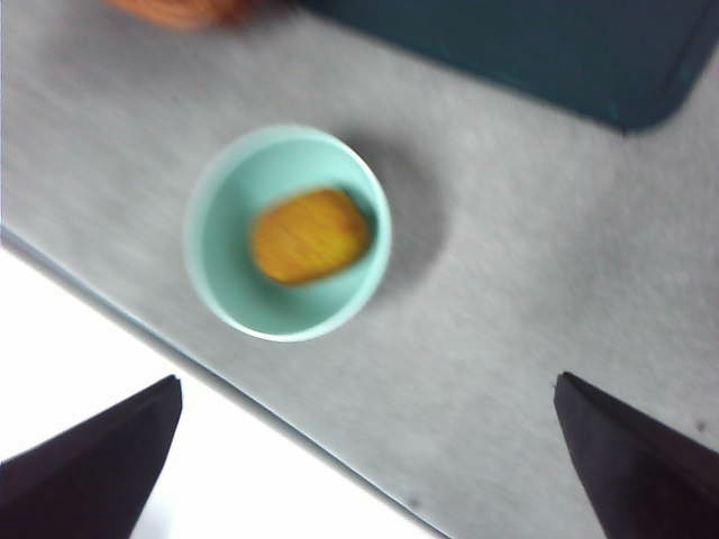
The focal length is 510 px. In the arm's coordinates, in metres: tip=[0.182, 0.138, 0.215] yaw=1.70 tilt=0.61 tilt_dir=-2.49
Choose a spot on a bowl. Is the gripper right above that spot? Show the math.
Bowl: at (230, 275)
Where the gripper would land: (473, 364)
Gap right in the picture ≈ -0.140 m
Gap up in the picture ≈ 0.051 m
Picture right, in the arm's axes = (cos(yaw), sin(yaw)) = (cos(1.70), sin(1.70)) = (-0.129, 0.992)
Picture up, in the arm's axes = (-sin(yaw), cos(yaw)) = (-0.992, -0.129)
Move = gap right × picture right + gap up × picture up = -0.140 × (-0.129, 0.992) + 0.051 × (-0.992, -0.129) = (-0.033, -0.145) m
Goal = tip + move = (0.182, 0.138) + (-0.033, -0.145) = (0.149, -0.007) m
Distance to move = √((-0.033)² + (-0.145)²) = 0.149 m
Lined up (within 0.02 m)? 0.149 ≥ 0.02, so no
